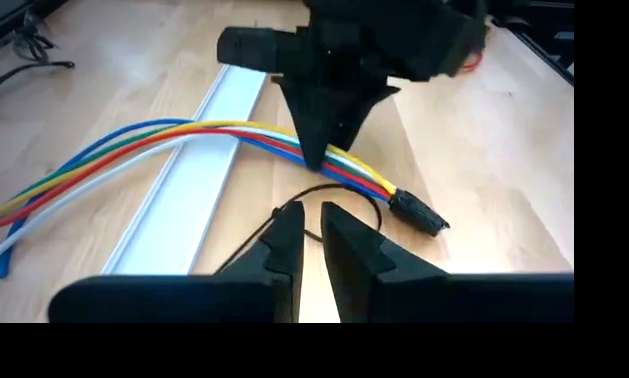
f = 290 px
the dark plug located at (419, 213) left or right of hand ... right
